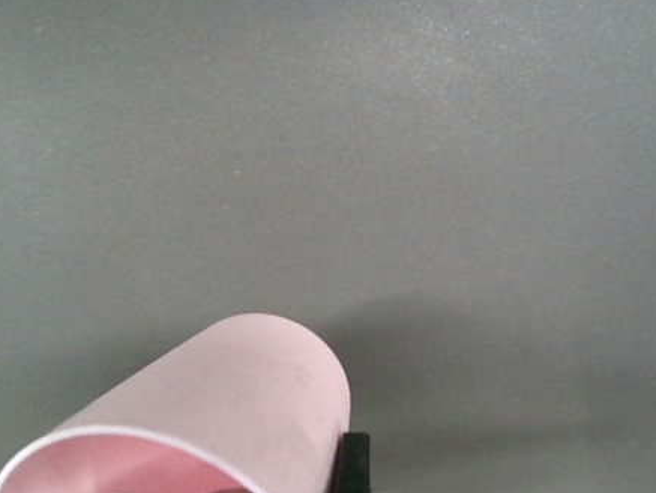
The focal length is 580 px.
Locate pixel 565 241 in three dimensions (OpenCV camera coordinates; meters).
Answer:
(0.098, -0.002, 0.235)

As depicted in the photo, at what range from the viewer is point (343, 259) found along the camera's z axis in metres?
0.240

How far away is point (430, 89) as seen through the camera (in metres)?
0.233

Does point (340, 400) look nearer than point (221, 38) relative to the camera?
Yes

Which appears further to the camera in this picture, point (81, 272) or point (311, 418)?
point (81, 272)

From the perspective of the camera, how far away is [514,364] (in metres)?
0.240

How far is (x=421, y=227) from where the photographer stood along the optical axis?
9.35 inches

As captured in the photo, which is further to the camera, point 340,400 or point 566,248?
point 566,248

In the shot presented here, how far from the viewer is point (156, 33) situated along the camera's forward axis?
237mm

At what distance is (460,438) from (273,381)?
115 millimetres

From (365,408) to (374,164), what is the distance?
0.102 metres

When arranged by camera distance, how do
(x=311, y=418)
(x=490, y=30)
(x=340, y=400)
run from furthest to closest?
(x=490, y=30) > (x=340, y=400) > (x=311, y=418)

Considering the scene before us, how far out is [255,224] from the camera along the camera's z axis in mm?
241

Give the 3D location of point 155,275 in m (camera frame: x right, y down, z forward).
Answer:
(-0.071, 0.012, 0.244)

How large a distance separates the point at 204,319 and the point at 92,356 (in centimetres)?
5.1

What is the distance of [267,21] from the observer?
0.234m

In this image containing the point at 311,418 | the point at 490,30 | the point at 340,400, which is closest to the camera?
the point at 311,418

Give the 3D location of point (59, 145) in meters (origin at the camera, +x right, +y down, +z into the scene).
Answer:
(-0.109, -0.041, 0.242)

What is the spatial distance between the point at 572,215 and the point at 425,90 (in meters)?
0.079

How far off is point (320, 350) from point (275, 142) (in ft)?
0.287

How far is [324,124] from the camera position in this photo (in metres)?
0.236

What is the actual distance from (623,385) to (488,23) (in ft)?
0.526

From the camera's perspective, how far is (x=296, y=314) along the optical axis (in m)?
0.243
